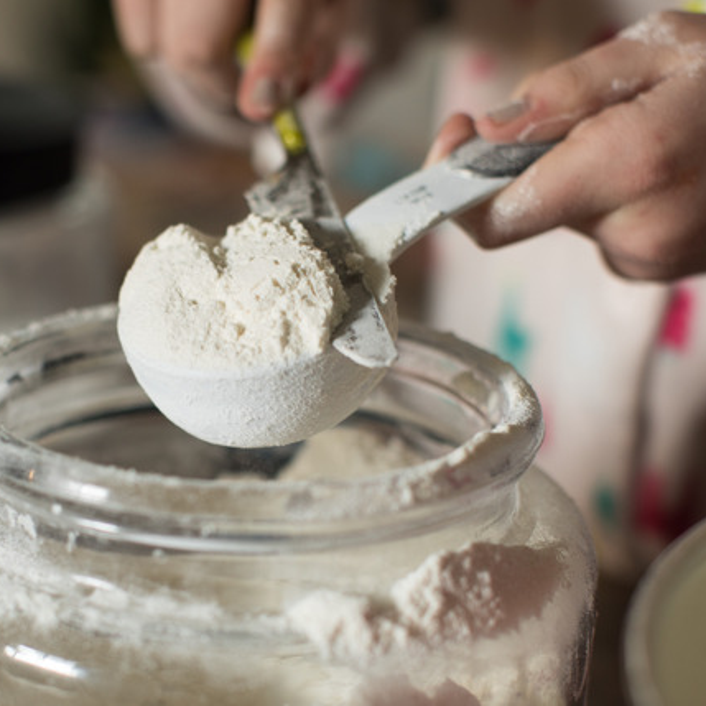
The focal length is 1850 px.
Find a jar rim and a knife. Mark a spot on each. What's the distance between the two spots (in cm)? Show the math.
Jar rim: at (242, 502), depth: about 38.3 cm
Knife: at (328, 234), depth: about 44.1 cm
Difference across the image: about 6.2 cm
Depth difference = 44.1 - 38.3 = 5.8 cm
Straight-line distance = sqrt(difference across the image^2 + depth difference^2) = sqrt(6.2^2 + 5.8^2) = 8.5 cm
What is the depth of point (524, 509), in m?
0.440
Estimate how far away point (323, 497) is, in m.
0.384
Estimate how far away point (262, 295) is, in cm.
41.3
